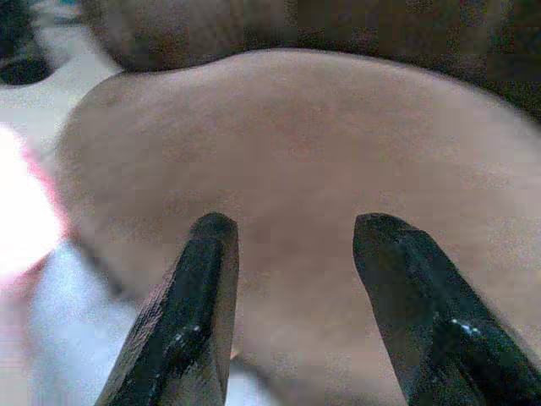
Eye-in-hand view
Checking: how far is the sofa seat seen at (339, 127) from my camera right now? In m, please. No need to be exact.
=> about 0.36 m
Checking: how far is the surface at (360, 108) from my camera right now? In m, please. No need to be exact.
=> about 0.39 m
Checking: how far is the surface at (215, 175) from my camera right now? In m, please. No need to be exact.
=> about 0.31 m
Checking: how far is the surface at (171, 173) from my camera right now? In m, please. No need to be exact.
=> about 0.32 m
